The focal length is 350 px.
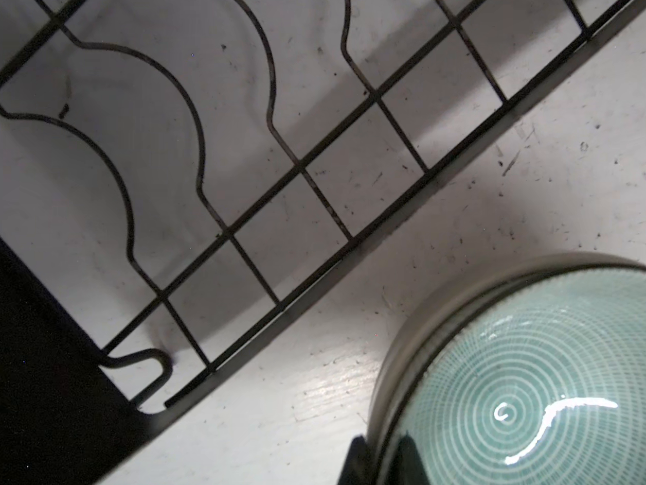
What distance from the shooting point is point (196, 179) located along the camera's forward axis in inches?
6.07

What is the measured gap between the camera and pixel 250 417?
0.17m

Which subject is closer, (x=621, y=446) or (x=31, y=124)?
(x=621, y=446)

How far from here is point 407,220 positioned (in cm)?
14.5

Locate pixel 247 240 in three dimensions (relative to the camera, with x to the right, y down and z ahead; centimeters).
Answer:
(-3.0, -0.1, 15.5)

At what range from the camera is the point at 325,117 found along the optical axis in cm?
14.2

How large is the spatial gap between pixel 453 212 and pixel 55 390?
15.6 centimetres

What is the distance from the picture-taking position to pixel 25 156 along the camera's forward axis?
0.17 m

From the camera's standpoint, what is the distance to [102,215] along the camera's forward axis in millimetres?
164

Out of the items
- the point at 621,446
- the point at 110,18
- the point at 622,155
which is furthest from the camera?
the point at 110,18

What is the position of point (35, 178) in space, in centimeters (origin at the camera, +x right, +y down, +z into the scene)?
(-11.7, -2.4, 16.8)

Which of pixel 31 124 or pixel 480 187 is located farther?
pixel 31 124

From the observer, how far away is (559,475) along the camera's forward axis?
0.11 meters

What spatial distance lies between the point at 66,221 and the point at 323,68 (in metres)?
0.12

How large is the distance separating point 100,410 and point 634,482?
7.38 inches

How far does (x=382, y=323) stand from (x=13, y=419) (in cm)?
12.3

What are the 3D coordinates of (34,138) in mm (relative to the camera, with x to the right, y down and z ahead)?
(-115, -39, 165)

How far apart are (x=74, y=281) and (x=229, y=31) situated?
12.0cm

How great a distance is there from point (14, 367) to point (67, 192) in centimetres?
6.9

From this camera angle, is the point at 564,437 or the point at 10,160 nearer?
the point at 564,437

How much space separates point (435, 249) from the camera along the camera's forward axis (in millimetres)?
146

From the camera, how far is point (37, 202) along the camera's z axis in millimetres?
169

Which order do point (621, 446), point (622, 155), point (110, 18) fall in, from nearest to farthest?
point (621, 446), point (622, 155), point (110, 18)
